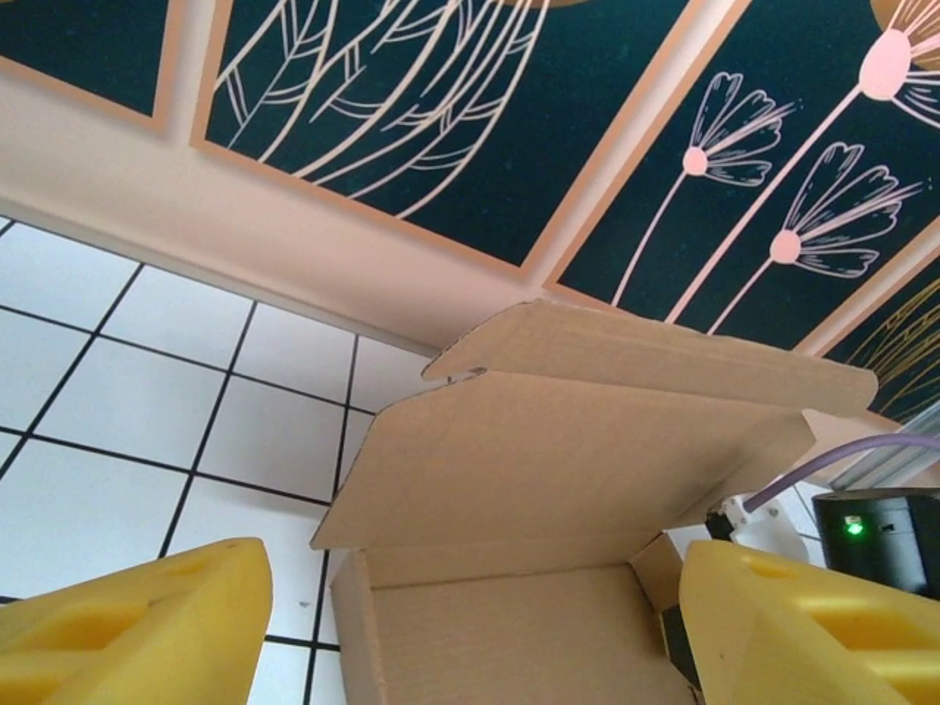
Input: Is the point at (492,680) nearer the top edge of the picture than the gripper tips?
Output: No.
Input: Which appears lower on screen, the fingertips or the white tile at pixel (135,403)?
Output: In the picture, the fingertips appear lower than the white tile at pixel (135,403).
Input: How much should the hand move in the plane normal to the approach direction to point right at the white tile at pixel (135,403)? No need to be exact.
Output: The sideways and vertical offset from the gripper's axis to the white tile at pixel (135,403) is 24 centimetres left and 14 centimetres down.
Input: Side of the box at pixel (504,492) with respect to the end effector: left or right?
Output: For alignment with the box at pixel (504,492), the direction of travel is right.
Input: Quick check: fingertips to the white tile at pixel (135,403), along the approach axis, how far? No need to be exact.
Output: The gripper's remaining advance to be level with the white tile at pixel (135,403) is 28 centimetres.
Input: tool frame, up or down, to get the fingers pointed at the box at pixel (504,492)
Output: For pointing at the box at pixel (504,492), the required vertical shift in the gripper's own frame is down.
